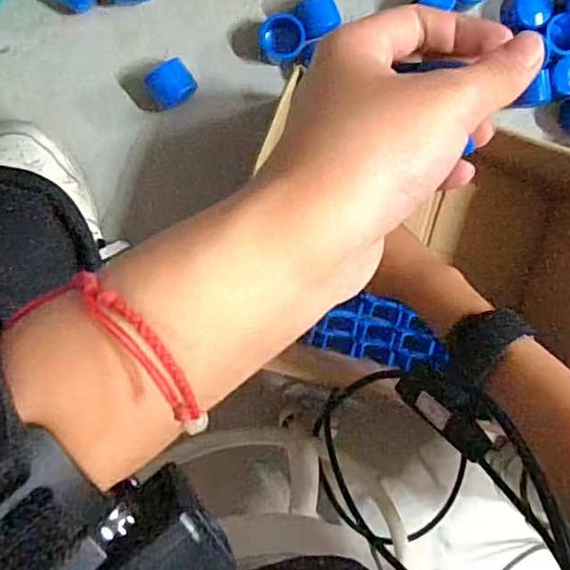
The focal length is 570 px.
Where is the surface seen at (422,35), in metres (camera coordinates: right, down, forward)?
(0.050, -0.091, 0.193)

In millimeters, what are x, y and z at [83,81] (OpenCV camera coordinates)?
(-173, -179, 484)

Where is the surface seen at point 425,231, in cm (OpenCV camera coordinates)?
(13.8, -5.4, 54.0)

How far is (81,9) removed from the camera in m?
0.454

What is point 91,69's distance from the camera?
482mm

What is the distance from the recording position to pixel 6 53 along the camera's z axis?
0.475 meters

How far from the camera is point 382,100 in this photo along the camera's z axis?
0.483 ft

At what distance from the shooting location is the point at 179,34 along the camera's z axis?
48.7 centimetres

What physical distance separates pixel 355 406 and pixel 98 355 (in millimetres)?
492

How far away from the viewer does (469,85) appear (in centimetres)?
15.0

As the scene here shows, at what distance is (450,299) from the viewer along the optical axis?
14.86 inches

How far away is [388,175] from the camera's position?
0.460 ft

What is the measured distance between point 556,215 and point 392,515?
1.003ft

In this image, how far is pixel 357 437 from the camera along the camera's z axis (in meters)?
0.583

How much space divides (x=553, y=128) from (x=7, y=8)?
1.679 ft
